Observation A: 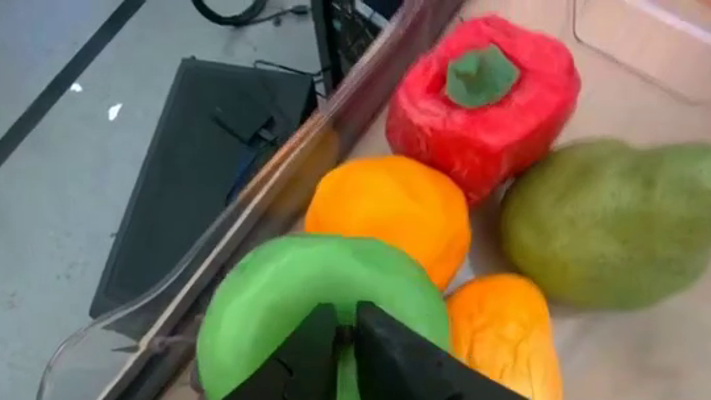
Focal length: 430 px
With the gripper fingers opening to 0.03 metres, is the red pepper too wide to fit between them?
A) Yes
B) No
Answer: A
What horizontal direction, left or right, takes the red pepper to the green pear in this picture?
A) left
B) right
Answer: B
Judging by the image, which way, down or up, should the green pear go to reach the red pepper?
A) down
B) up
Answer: B
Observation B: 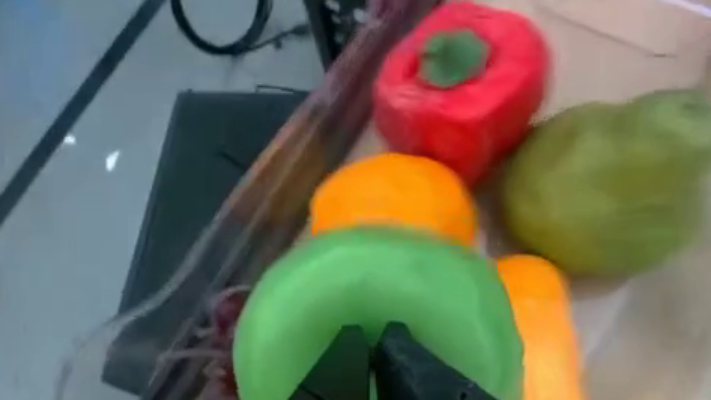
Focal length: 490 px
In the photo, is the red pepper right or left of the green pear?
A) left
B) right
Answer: A
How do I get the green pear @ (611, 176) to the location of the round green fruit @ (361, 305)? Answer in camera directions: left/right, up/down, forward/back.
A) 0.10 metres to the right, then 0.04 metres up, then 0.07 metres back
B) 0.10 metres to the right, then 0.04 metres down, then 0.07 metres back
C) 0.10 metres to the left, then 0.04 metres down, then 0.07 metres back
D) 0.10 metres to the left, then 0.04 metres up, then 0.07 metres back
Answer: C
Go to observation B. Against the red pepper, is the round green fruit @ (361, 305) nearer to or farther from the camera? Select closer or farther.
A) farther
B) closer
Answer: B
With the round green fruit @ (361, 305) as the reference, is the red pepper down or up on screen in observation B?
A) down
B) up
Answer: B
